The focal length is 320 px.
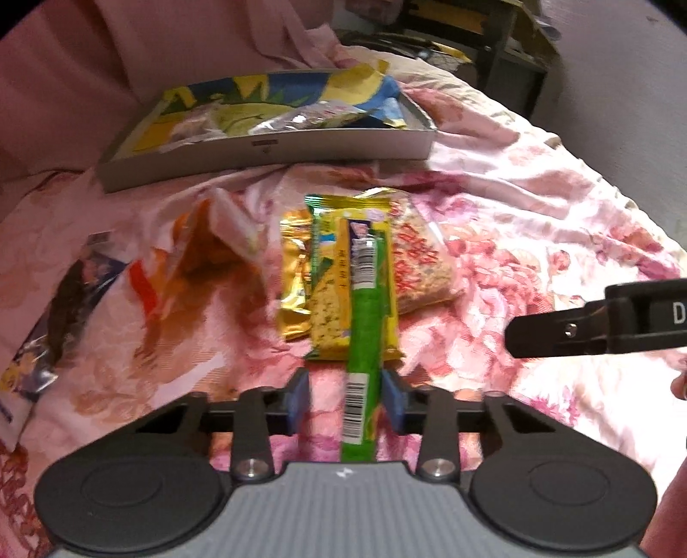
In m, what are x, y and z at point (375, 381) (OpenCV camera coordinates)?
(0.014, 0.038, 0.144)

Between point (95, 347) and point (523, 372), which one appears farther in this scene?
point (523, 372)

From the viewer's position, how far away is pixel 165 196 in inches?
9.63

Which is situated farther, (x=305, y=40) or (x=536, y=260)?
(x=305, y=40)

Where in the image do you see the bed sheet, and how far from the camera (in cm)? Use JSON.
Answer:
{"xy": [536, 240], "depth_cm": 29.3}

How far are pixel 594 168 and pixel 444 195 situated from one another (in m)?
1.598

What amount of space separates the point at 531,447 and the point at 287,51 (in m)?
0.604

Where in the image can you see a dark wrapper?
(56, 317)

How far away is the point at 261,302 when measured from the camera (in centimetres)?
20.2

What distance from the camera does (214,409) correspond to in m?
0.087

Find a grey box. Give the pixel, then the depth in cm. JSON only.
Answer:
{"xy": [275, 150], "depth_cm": 26.5}

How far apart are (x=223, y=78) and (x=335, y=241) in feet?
1.327

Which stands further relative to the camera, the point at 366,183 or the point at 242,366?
the point at 366,183

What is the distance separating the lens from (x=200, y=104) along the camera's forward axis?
1.236 ft

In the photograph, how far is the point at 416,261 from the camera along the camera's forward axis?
0.722 ft

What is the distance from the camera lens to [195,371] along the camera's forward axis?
0.157m

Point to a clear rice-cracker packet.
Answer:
(418, 262)

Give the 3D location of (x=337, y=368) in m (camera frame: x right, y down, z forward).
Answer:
(-0.005, 0.040, 0.181)

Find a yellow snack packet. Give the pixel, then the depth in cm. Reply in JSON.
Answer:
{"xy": [332, 300], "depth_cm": 17.9}

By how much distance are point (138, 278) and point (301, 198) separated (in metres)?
0.148

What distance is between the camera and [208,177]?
0.864 ft

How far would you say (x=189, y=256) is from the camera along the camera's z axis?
7.34 inches

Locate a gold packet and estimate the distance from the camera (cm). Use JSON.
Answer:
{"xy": [294, 279], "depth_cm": 20.4}
